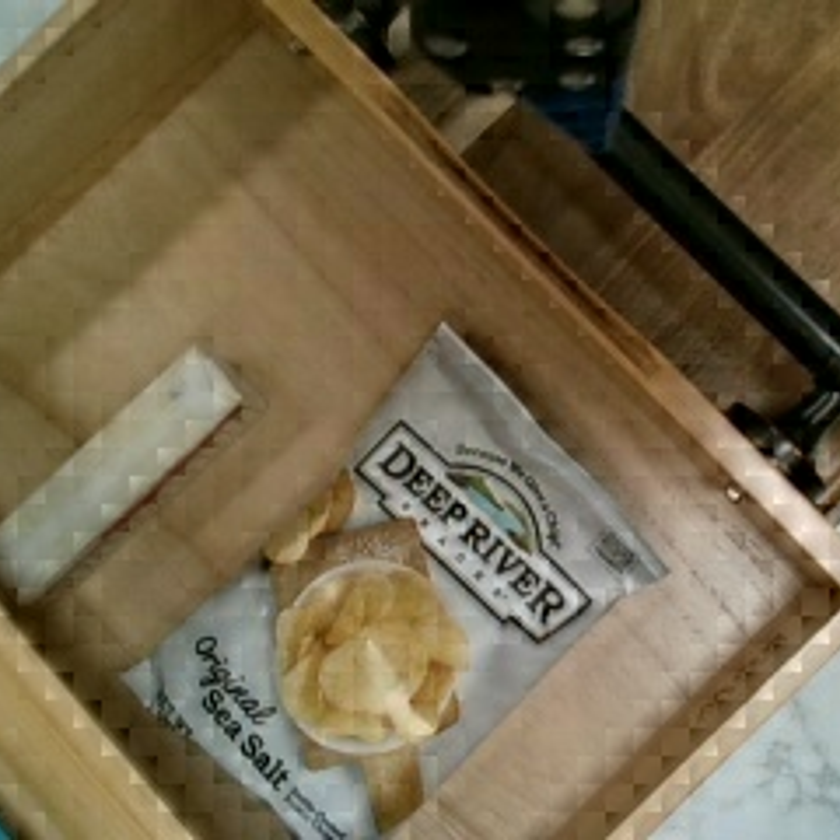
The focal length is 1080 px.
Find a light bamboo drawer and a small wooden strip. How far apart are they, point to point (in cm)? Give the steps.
Light bamboo drawer: at (197, 264), depth ≈ 46.5 cm
Small wooden strip: at (110, 470), depth ≈ 42.1 cm
Gap in the image plane ≈ 8.8 cm
Depth gap = 46.5 - 42.1 = 4.4 cm
Total distance = √(gap in the image plane² + depth gap²) = √(8.8² + 4.4²) = 9.8 cm
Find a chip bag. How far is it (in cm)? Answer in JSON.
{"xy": [390, 593], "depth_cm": 40.5}
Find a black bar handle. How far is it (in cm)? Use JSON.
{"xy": [757, 278], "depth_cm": 38.2}
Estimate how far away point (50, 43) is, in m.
0.383
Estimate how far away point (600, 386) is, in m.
0.445
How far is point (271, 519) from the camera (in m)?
0.452
